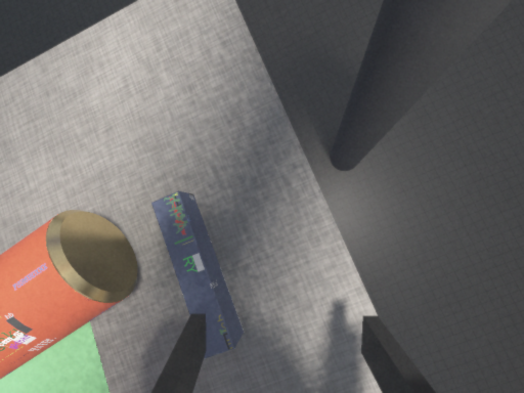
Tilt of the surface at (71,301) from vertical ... 49°
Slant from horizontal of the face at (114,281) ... 90°
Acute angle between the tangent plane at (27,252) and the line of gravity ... 65°
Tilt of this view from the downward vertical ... 10°
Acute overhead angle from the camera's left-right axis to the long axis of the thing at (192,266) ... 68°
